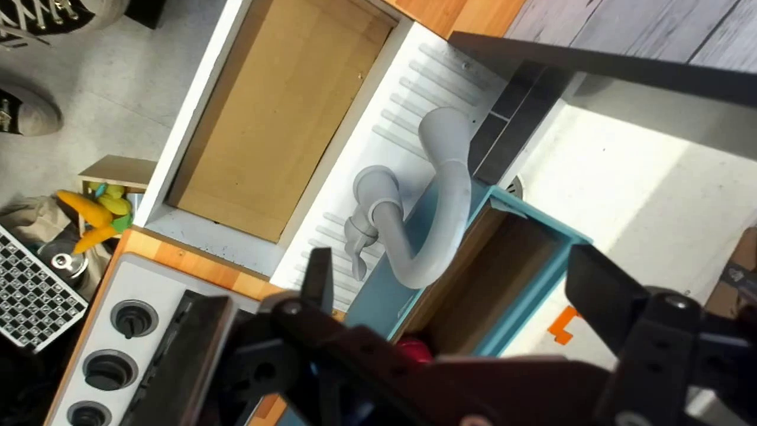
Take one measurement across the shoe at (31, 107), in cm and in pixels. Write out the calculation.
Actual size ≈ 9.2 cm
Opposite edges: (31, 90), (31, 136)
Apparent size = 136 - 90 = 46 px
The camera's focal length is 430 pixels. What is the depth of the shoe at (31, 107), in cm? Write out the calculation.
Depth = focal length × actual size / apparent size = 430 × 9.2 / 46 = 86.0 cm
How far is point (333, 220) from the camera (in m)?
0.482
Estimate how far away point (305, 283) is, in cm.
12.9
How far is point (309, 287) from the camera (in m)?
0.126
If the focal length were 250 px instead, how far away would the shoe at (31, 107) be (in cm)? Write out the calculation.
Depth = focal length × actual size / apparent size = 250 × 9.2 / 46 = 50.0 cm
